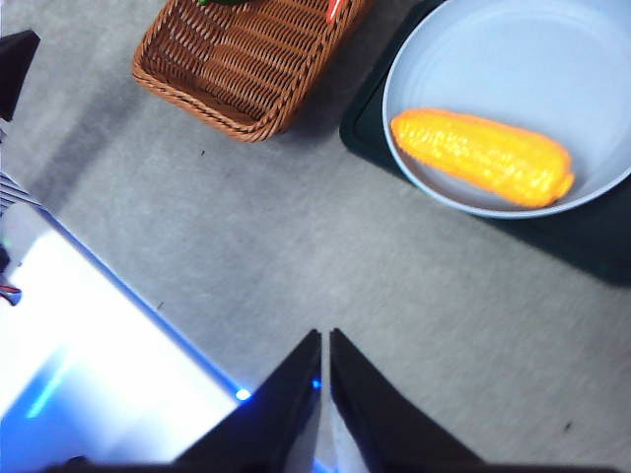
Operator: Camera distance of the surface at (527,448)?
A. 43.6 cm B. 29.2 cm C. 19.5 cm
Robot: B.
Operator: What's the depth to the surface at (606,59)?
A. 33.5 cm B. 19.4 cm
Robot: A.
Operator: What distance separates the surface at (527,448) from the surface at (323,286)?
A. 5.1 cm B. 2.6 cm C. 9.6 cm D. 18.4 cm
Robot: D.
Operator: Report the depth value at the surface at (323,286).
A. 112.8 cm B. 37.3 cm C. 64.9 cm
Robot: B.
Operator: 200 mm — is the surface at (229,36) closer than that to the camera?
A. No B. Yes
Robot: A.
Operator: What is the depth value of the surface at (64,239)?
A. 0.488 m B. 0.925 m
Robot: A.
